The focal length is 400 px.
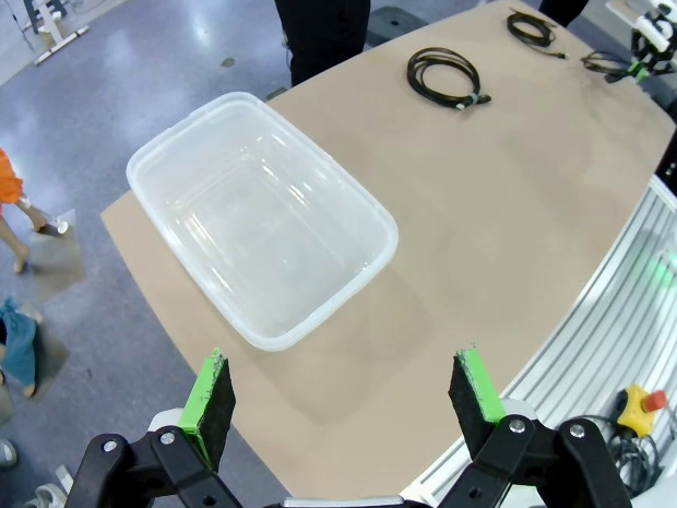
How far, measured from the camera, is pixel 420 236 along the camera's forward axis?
56.5cm

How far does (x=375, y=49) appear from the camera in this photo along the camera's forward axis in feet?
2.437

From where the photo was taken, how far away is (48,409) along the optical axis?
1.221 meters

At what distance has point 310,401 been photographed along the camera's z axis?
0.465 m

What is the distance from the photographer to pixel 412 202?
23.14 inches

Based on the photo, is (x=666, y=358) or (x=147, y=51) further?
(x=147, y=51)

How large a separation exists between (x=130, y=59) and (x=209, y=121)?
2.174 meters

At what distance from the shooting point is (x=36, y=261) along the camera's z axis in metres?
1.487

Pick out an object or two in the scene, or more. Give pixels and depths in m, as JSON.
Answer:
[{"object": "bin", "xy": [317, 152], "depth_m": 0.480}]

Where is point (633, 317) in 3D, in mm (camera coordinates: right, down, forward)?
(632, 133, 675)

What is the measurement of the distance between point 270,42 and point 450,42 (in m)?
1.667

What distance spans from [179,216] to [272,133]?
0.603 ft

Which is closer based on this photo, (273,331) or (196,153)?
(273,331)

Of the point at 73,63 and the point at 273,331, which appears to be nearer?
the point at 273,331

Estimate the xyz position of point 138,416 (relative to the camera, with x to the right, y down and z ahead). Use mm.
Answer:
(-741, 597, 1249)

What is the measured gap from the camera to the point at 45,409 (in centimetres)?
121.9

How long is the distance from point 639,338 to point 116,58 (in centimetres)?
289.9

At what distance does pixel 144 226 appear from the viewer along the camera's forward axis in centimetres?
55.7
